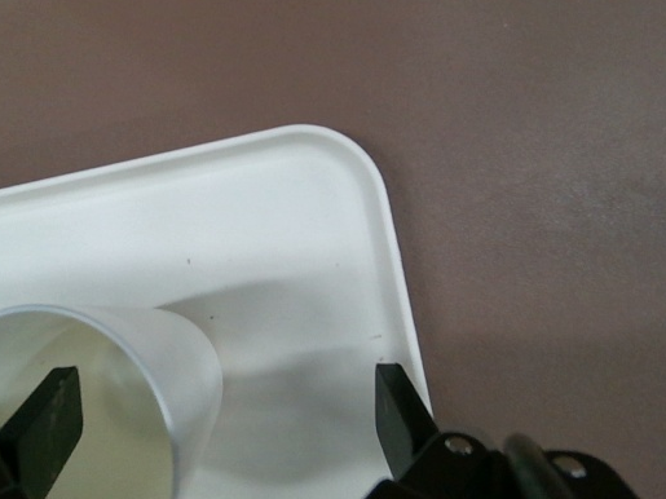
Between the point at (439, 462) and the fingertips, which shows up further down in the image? the point at (439, 462)
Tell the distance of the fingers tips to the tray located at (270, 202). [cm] 7.0
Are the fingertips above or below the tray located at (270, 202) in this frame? below
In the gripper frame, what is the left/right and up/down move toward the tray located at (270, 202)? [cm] right: 1.5, then up: 5.0
